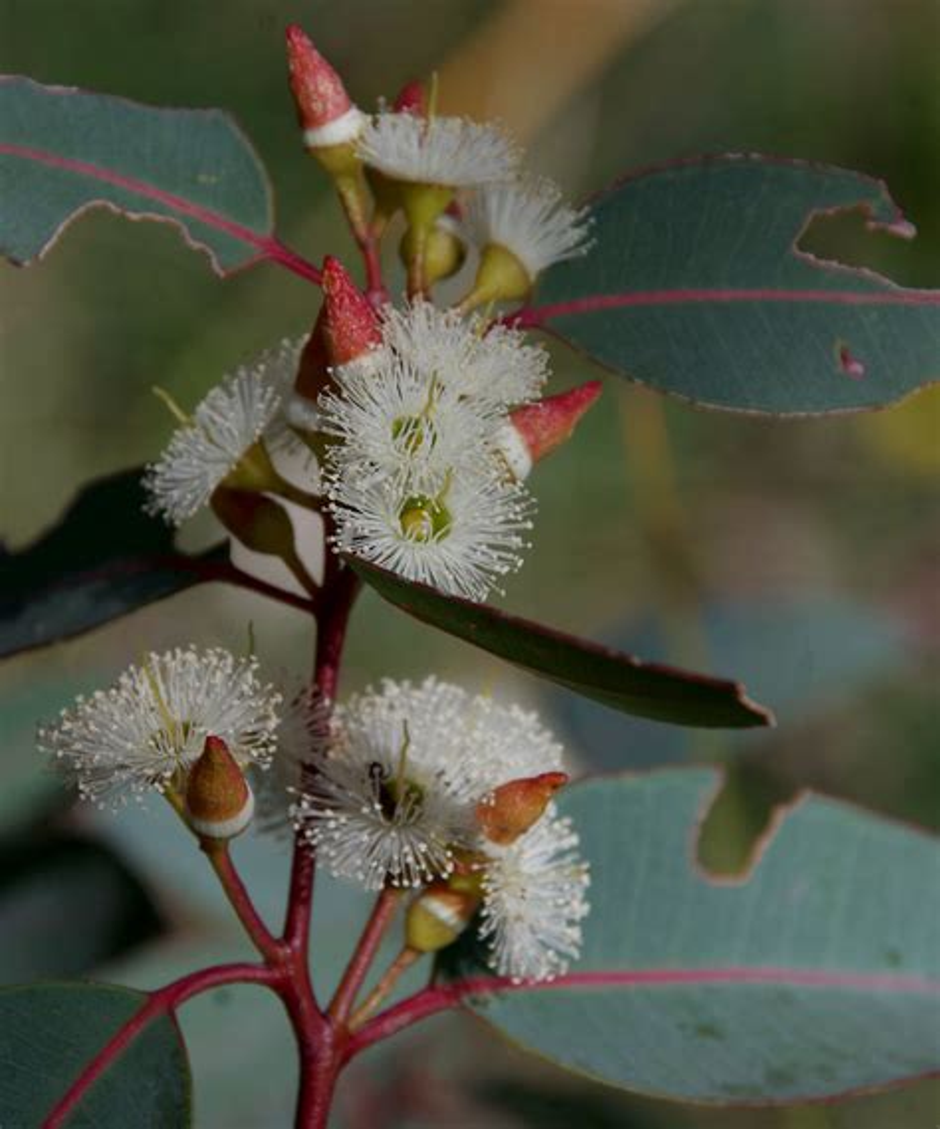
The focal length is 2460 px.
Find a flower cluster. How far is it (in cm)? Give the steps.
Location: (445, 810)
Edges: (338, 711), (580, 929)
Apparent size = sqrt((580 - 338)^2 + (929 - 711)^2) = 326 px
Real size: about 3.4 cm
Depth = focal length * real size / apparent size = 2460 * 3.4 / 326 = 25.7 cm
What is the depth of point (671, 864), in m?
0.30
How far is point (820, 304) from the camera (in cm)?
25.8
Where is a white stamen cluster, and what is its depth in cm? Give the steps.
Location: (433, 449)
Edges: (429, 306), (433, 584)
Apparent size = sqrt((433 - 429)^2 + (584 - 306)^2) = 278 px
Real size: about 2.7 cm
Depth = focal length * real size / apparent size = 2460 * 2.7 / 278 = 23.9 cm
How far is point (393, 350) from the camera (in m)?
0.24
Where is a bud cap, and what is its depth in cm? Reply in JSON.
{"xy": [219, 794], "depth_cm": 23.7}
